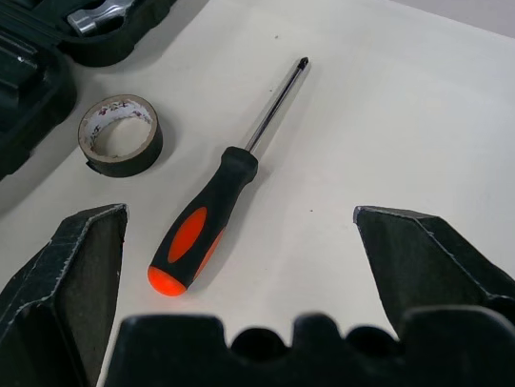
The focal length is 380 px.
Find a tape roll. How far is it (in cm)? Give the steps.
Position in the image: (120, 131)
Opposite edges: (81, 149), (158, 124)
Size in the image = sqrt((158 - 81)^2 + (149 - 124)^2) = 81 px
Actual size ≈ 4.8 cm
Distance = focal length * actual size / size in the image = 380 * 4.8 / 81 = 22.5 cm
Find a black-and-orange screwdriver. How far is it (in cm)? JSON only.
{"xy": [188, 246], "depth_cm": 19.6}
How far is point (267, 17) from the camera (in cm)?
28.4
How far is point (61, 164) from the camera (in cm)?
23.7
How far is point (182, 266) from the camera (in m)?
0.19
